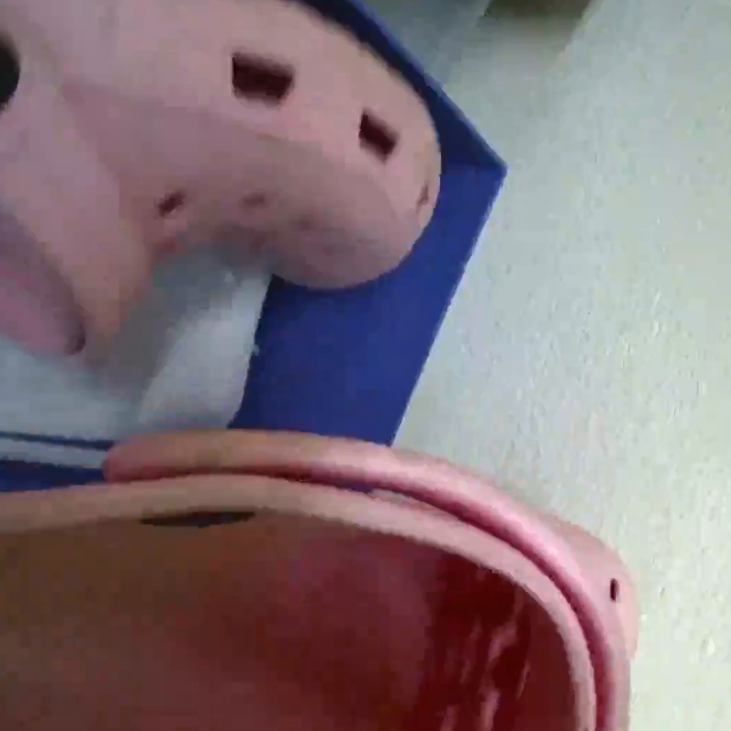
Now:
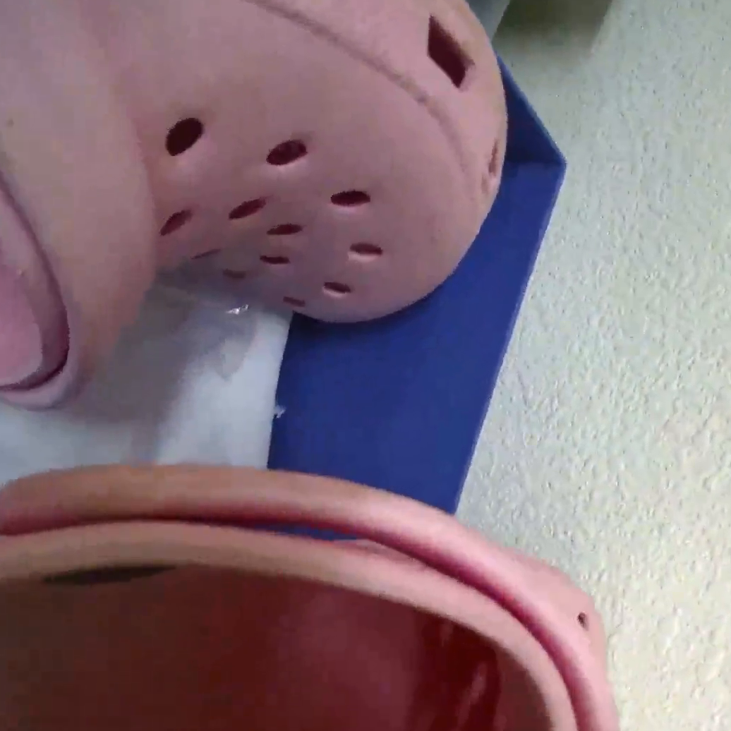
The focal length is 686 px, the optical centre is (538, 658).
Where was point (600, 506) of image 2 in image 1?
[522, 458]
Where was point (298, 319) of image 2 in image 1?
[275, 280]
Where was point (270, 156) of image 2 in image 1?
[241, 203]
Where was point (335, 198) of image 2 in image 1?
[295, 224]
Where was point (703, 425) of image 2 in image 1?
[613, 399]
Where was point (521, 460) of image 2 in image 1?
[463, 409]
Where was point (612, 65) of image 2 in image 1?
[585, 57]
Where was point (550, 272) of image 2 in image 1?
[506, 244]
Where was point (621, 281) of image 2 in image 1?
[564, 262]
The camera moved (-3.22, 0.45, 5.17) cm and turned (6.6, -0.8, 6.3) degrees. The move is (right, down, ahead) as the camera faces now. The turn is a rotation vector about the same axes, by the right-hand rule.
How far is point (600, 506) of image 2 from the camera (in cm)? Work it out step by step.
In image 1: (522, 458)
Lens distortion: small
Without the rotation = (522, 458) rotated by (-6.6, 0.8, -6.3) degrees = (515, 544)
Parallax in x = 515 - 600 = -85 px
Pixels from centre = 515 - 538 = -23 px
Depth = (focal length × move right - pixels from centre × move ahead) / parallax = (686 × (-3.22) - (-23) × 5.17) / (-85) = (-2208.92 - (-118.91)) / (-85) = -2090.01 / (-85) = 24.6 cm
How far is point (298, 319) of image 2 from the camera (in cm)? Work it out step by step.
In image 1: (275, 280)
Lens distortion: too large to triangulate
Depth by eye ≈ 22.0 cm
